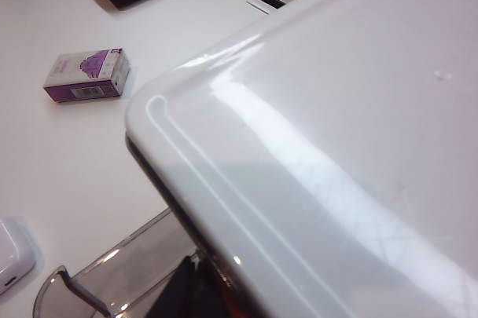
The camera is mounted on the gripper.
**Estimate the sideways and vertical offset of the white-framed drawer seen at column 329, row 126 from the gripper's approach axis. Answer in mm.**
Right: 37 mm / up: 29 mm.

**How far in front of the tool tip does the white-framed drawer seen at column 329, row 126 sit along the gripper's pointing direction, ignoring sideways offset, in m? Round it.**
0.03 m.

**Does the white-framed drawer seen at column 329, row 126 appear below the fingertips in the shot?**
No.

